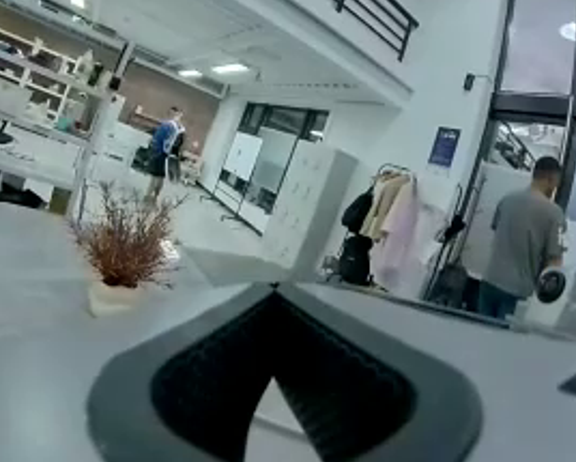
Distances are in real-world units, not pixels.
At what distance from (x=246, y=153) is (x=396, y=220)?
122.19 inches

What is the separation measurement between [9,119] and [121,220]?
7.289 feet

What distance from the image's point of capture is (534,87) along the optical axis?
292.1 cm

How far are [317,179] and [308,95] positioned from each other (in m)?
1.674

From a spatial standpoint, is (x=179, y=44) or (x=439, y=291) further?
(x=179, y=44)

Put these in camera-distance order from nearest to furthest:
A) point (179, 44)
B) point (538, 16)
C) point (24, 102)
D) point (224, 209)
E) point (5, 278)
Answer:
1. point (5, 278)
2. point (24, 102)
3. point (538, 16)
4. point (179, 44)
5. point (224, 209)

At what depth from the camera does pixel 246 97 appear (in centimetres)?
533.4

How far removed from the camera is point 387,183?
3429 millimetres

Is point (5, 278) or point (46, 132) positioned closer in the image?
point (5, 278)

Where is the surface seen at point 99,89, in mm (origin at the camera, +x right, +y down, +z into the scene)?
(-1464, -1021, 2097)

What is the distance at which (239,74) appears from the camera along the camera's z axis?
4.767 metres

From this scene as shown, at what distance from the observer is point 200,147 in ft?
18.683

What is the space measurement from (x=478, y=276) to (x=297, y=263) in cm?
218.5

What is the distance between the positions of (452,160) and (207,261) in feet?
9.608

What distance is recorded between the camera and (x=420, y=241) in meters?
3.448

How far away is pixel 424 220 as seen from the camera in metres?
3.430

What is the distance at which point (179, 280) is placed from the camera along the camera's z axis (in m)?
0.928

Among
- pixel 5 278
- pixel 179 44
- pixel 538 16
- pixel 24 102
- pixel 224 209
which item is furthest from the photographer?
pixel 224 209

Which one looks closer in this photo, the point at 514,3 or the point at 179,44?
the point at 514,3

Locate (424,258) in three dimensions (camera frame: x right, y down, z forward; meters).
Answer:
(1.270, 0.299, 3.035)

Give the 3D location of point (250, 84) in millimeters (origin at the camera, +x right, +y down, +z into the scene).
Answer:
(-648, -2494, 5161)

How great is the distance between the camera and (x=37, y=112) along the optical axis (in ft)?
6.756

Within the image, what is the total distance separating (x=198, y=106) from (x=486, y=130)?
455.2 centimetres
